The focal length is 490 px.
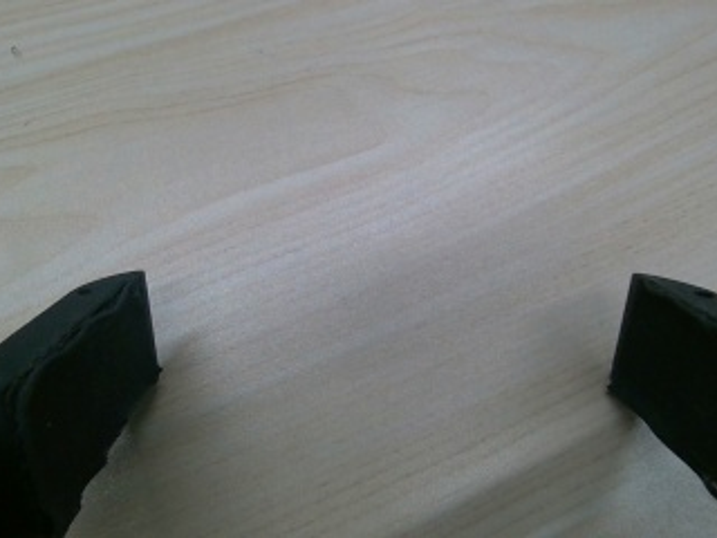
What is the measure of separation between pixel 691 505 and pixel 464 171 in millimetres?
81

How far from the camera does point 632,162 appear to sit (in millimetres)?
123

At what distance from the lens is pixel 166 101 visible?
128mm

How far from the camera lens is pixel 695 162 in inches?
4.86

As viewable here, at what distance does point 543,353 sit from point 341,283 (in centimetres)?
4.4

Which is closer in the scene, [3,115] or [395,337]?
[395,337]

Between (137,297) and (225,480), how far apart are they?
0.124 feet

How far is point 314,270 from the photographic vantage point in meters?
0.108

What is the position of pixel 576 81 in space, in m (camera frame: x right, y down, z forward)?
(0.060, -0.051, 0.134)

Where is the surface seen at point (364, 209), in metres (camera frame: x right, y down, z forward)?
(0.001, -0.014, 0.115)

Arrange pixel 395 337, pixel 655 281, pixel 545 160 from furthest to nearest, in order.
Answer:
pixel 545 160 → pixel 395 337 → pixel 655 281

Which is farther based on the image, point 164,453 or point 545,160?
point 545,160

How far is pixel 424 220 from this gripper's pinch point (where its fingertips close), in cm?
2.1

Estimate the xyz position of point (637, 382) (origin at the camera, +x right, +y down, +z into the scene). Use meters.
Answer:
(0.047, 0.019, 0.083)

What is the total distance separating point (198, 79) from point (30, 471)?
0.352ft

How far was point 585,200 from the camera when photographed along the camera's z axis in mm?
117

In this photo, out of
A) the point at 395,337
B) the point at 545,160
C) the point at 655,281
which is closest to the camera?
the point at 655,281

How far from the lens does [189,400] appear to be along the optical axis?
0.312ft

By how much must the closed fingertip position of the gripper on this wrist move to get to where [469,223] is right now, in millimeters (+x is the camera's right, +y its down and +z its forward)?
(20, -18, 0)

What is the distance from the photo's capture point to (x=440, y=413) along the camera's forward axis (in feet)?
0.313

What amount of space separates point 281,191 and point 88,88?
0.212ft

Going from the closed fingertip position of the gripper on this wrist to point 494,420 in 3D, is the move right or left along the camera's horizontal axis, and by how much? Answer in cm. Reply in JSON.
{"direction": "right", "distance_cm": 2.1}

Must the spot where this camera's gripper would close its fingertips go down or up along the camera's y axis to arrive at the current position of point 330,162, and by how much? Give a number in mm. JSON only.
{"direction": "up", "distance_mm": 34}

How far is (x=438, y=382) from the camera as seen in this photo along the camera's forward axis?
0.098m

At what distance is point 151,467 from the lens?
8.9 cm

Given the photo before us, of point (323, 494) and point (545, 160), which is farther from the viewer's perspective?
point (545, 160)

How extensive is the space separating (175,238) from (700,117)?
0.449 ft
